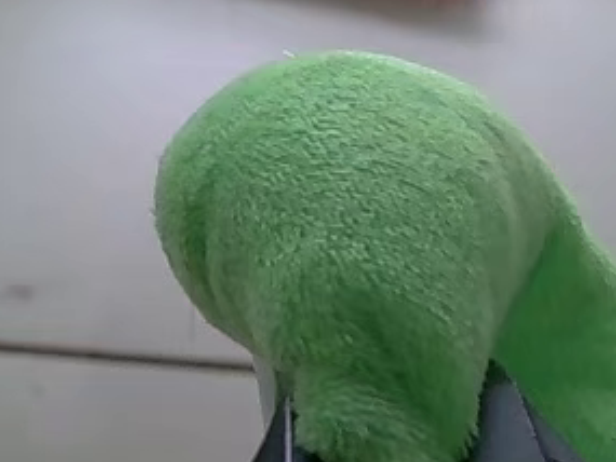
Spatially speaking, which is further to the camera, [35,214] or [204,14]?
[204,14]

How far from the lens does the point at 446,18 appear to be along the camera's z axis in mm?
311

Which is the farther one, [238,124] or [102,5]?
[102,5]

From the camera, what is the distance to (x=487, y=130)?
9.4 cm

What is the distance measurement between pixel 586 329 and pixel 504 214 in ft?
0.092

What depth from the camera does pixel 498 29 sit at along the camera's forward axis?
12.30 inches

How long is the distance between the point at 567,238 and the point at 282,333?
0.160 feet

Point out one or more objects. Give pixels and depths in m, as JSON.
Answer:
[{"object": "green toy", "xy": [411, 266], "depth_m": 0.074}]

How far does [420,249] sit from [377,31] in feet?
0.763

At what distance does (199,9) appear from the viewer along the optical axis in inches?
11.39

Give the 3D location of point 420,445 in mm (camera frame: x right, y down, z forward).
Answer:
(9, 17, 67)

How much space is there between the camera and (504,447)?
0.070m

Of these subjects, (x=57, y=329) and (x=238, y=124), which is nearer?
(x=238, y=124)

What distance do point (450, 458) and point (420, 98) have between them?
4.1 centimetres

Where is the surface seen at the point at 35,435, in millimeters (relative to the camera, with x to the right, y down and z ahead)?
(-53, 40, 162)

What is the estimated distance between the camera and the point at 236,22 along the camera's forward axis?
0.287 metres

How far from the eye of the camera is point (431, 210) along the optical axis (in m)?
0.079

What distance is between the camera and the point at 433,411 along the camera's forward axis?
69mm
